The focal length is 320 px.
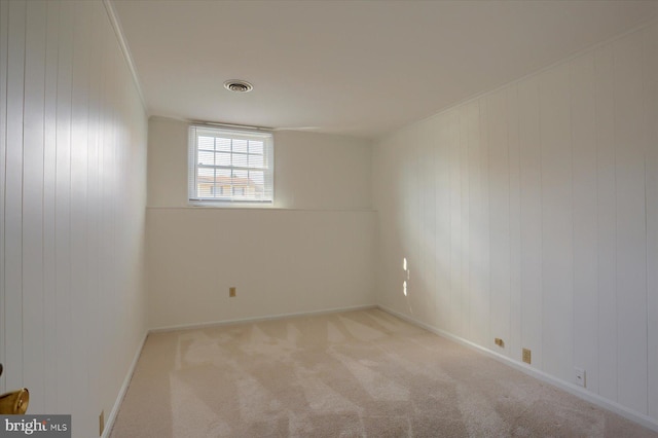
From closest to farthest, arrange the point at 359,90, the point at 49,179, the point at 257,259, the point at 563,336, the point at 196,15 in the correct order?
the point at 49,179 < the point at 196,15 < the point at 563,336 < the point at 359,90 < the point at 257,259

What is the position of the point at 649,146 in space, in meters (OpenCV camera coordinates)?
(1.97, -0.45, 1.99)

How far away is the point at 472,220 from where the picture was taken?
3.21 m

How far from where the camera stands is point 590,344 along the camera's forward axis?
2.28 m

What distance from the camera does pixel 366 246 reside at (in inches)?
188

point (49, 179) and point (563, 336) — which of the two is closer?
point (49, 179)

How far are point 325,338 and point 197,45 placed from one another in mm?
2930

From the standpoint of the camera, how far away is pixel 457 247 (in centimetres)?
340

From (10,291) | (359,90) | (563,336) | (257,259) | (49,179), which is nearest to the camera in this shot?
(10,291)

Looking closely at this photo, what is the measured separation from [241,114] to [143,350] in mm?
2672

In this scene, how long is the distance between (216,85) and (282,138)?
1.57 metres

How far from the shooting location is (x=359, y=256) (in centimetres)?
473

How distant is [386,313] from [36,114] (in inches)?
166

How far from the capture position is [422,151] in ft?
12.7

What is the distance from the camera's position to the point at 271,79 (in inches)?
109

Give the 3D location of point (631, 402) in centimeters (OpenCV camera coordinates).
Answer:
(193, 117, 206)

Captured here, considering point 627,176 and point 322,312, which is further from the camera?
point 322,312

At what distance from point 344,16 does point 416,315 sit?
330 centimetres

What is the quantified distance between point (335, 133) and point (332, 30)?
8.20 ft

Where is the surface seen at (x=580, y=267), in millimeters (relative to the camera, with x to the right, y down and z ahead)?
(1820, 354, 2344)

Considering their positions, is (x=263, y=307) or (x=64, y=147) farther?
(x=263, y=307)

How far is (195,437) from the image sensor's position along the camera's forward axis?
6.24 feet

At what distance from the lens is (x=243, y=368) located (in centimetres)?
279
